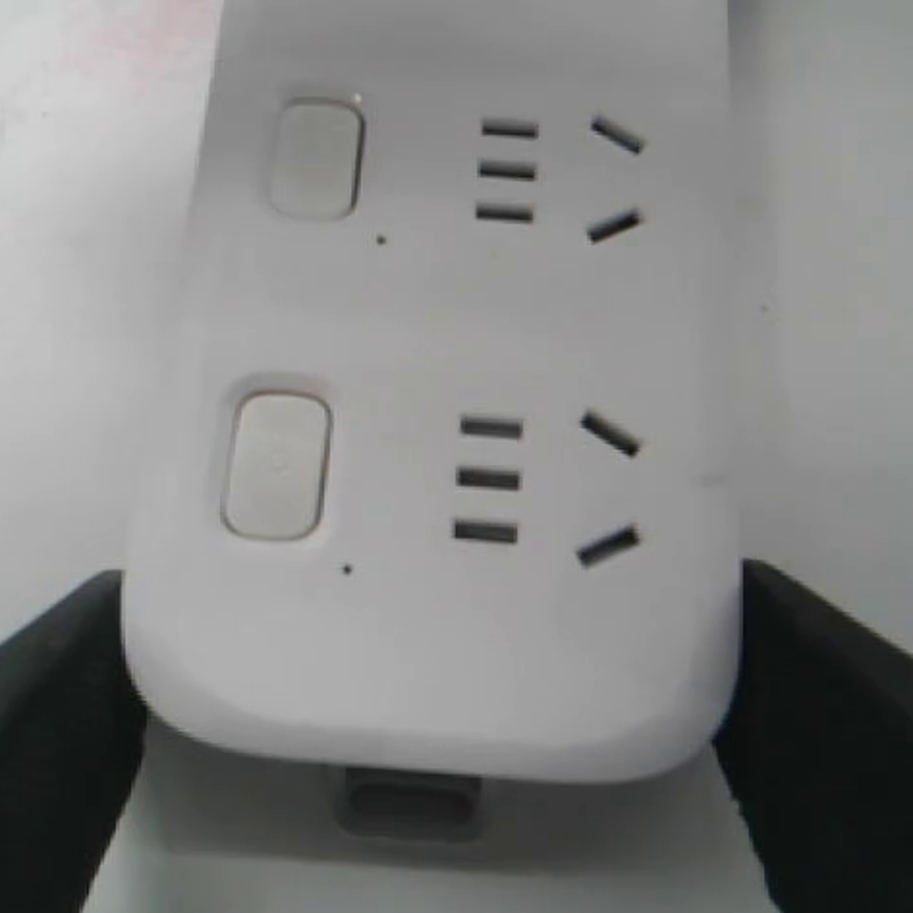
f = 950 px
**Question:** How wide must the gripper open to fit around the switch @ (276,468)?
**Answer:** roughly 1.0 cm

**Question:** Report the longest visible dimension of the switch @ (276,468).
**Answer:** roughly 1.6 cm

